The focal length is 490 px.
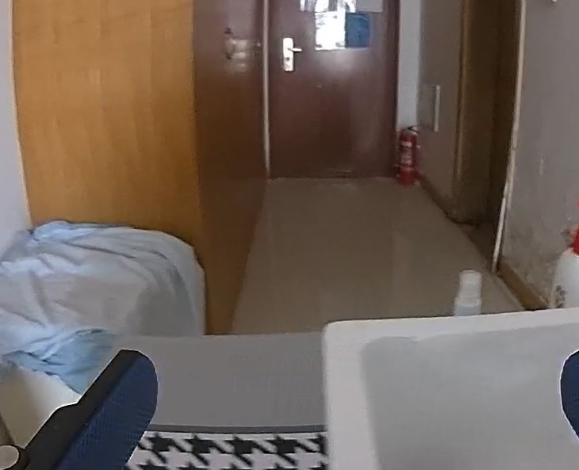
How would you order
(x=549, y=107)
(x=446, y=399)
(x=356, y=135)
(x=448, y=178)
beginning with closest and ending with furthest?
(x=446, y=399), (x=549, y=107), (x=448, y=178), (x=356, y=135)

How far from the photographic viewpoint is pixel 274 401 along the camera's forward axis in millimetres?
440

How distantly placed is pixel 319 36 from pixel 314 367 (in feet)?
11.358

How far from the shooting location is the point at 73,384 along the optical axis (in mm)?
1008

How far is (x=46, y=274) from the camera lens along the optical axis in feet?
3.930

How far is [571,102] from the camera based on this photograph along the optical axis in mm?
1477

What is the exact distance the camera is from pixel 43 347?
3.219 feet

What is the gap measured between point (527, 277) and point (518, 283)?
7.2cm

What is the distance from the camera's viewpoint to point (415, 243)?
8.635ft

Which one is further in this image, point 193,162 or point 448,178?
point 448,178

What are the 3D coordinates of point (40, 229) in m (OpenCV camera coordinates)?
(-0.780, -0.008, 1.381)

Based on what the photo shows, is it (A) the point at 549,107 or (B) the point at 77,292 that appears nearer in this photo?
(B) the point at 77,292

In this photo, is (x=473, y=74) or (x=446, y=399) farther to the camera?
(x=473, y=74)

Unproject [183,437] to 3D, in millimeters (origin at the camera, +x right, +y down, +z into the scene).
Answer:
(-96, 176, 396)

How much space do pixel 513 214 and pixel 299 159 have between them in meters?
2.106

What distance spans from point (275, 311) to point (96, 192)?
935mm

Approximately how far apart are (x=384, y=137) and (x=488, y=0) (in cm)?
159.0

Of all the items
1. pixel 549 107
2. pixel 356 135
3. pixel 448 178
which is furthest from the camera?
pixel 356 135

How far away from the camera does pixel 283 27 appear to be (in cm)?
350.1

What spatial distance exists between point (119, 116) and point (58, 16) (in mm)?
360

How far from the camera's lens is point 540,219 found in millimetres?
1786

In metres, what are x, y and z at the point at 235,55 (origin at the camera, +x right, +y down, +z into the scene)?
(-0.253, -0.779, 2.030)

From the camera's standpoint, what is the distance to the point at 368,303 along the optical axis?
2063 mm
